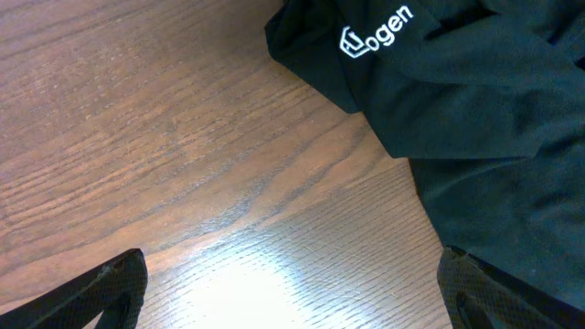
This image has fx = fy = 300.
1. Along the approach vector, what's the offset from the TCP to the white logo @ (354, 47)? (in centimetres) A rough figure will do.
Around 14 centimetres to go.
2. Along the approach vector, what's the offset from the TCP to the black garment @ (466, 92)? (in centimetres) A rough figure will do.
Around 14 centimetres to go.
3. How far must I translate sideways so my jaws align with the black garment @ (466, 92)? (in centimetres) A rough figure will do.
12 centimetres to the right, more or less.
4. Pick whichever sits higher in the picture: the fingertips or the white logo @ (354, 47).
In the picture, the white logo @ (354, 47) appears higher than the fingertips.
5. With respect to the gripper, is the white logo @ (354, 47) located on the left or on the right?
Right, that's it.
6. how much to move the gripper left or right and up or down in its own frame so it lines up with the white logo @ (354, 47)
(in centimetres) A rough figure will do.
Go 4 centimetres to the right and 6 centimetres up.
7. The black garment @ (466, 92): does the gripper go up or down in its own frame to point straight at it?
The gripper should go up.
